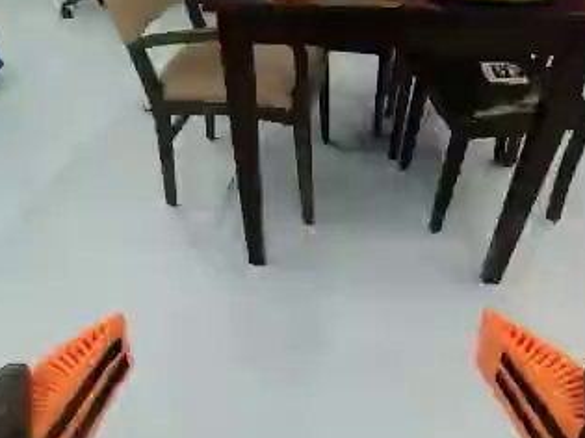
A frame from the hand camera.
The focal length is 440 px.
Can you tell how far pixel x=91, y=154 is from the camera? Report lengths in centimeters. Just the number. 181.8
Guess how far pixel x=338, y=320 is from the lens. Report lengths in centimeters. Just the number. 116.9
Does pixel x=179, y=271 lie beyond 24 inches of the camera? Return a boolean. true
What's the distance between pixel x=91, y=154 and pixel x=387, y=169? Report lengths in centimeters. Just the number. 117.7
